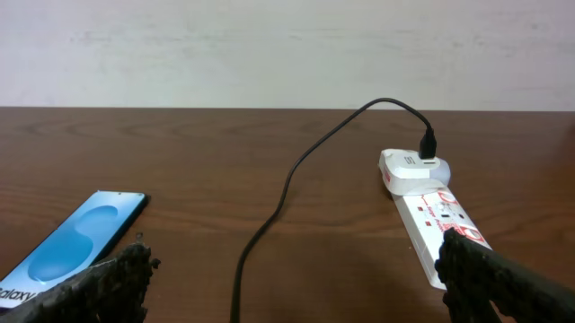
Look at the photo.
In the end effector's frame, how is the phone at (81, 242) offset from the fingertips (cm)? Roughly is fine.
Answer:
left: 21, down: 13, forward: 16
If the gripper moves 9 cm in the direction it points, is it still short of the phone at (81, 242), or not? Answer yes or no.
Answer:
yes
